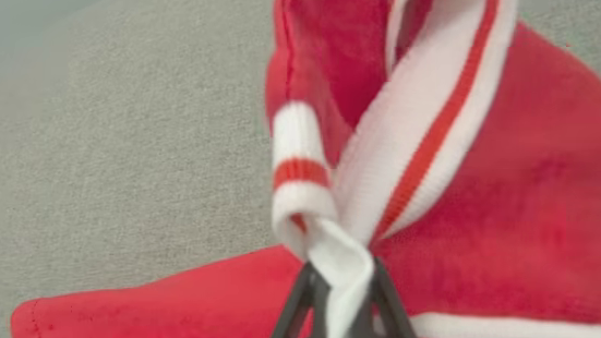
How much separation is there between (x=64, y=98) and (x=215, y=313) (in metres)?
0.261

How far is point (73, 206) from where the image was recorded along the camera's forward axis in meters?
0.344

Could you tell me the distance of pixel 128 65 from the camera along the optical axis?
391 mm

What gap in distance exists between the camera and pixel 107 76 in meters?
0.400

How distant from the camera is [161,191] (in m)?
0.306

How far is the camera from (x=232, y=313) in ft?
0.737

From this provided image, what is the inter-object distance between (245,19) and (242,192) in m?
0.126

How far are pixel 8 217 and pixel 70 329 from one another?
147 millimetres

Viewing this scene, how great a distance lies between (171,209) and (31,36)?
1.099 feet

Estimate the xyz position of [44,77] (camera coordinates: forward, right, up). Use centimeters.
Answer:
(45.5, -20.8, 7.3)

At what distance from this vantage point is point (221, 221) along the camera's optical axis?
273 millimetres

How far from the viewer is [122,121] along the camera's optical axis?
0.358 meters

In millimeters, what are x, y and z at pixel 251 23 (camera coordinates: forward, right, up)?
(340, -29, 88)

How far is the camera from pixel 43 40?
1.657 ft

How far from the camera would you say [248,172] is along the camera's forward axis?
0.278 metres

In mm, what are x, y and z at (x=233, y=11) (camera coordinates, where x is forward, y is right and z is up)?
(359, -42, 100)

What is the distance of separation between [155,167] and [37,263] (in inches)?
4.02
